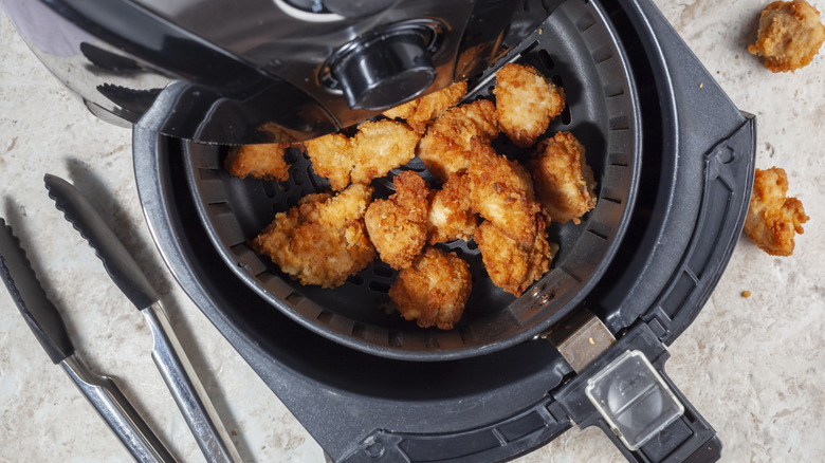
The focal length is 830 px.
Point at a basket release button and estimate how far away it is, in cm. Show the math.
Position in the image: (634, 399)
Endpoints: (607, 366), (659, 430)
Span in pixels = sqrt((659 - 607)^2 + (430 - 366)^2) = 82 px
Physical span: about 3.5 cm
Depth = focal length * physical span / span in pixels = 830 * 3.5 / 82 = 35.4 cm
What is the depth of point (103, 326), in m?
0.45
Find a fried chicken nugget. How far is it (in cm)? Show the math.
Position in the image: (321, 238)
Endpoints: (258, 253), (363, 221)
Span in pixels = sqrt((363 - 258)^2 + (253 - 221)^2) = 110 px
Physical span: about 5.3 cm
Depth = focal length * physical span / span in pixels = 830 * 5.3 / 110 = 40.0 cm
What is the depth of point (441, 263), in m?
0.41
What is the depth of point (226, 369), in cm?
45.3
